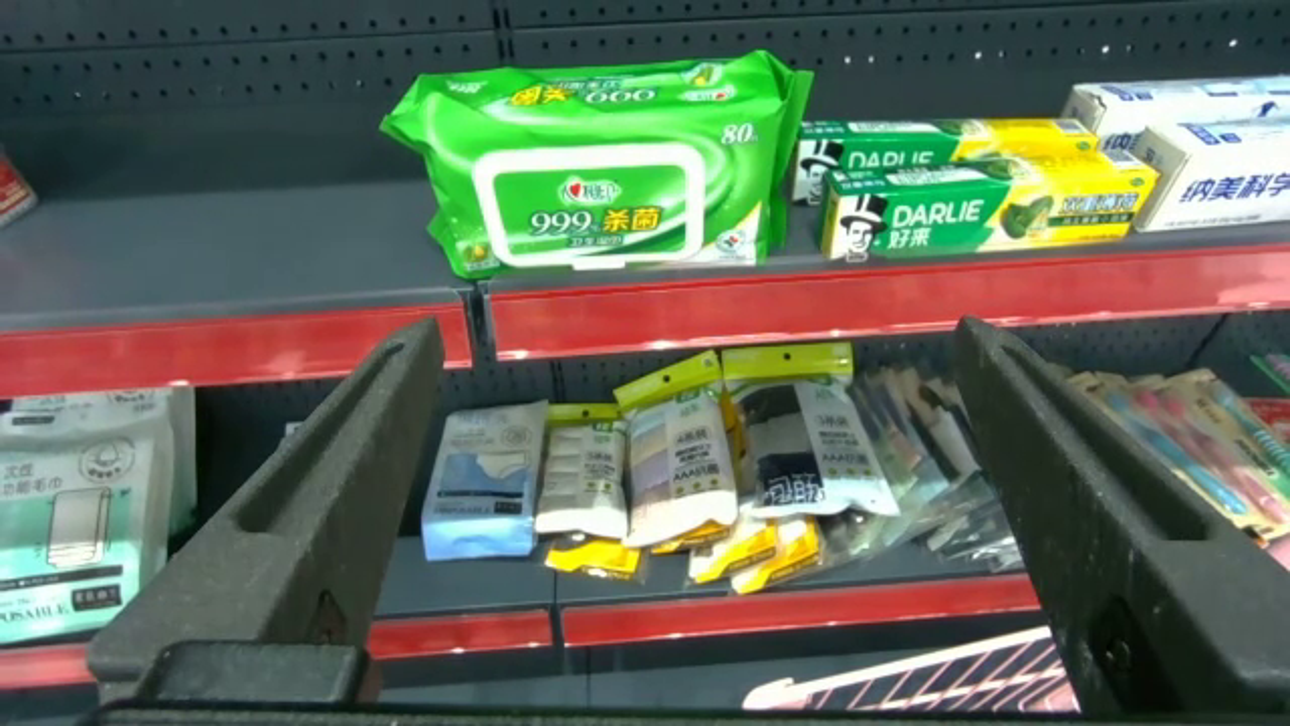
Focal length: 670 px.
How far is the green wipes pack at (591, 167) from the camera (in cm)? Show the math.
Actual size ≈ 18.2 cm
Opposite edges: (431, 179), (791, 154)
Apparent size = √((791 - 431)² + (179 - 154)²) = 361 px
Distance = focal length × actual size / apparent size = 670 × 18.2 / 361 = 33.8 cm
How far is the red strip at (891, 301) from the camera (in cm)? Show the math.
Actual size ≈ 3.8 cm
Opposite edges: (889, 269), (893, 332)
Apparent size = √((893 - 889)² + (332 - 269)²) = 63 px
Distance = focal length × actual size / apparent size = 670 × 3.8 / 63 = 40.4 cm
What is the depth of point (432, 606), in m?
0.691
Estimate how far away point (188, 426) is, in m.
0.759
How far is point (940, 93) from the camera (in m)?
0.596
